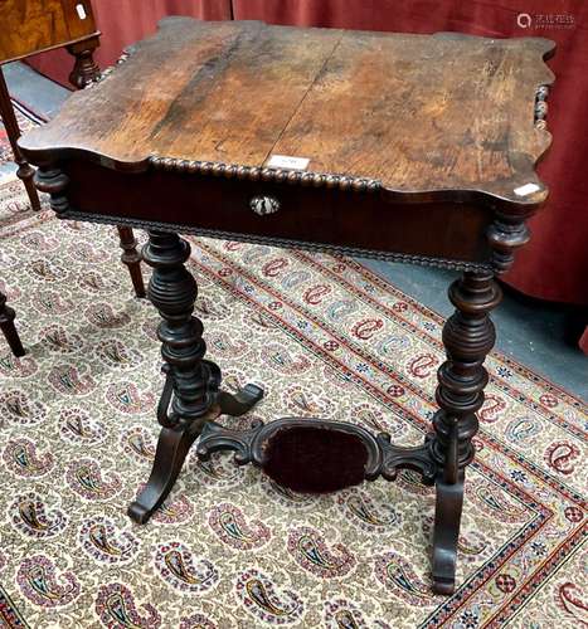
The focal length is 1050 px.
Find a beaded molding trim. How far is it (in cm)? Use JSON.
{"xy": [278, 243], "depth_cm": 125.8}
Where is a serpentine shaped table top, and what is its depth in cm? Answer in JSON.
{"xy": [319, 108], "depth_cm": 131.1}
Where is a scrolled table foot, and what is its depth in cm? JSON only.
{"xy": [446, 532], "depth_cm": 153.8}
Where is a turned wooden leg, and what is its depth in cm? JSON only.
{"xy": [460, 410], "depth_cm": 142.1}
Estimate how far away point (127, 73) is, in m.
1.412
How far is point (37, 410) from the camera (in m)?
1.832
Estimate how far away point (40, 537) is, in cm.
160.4
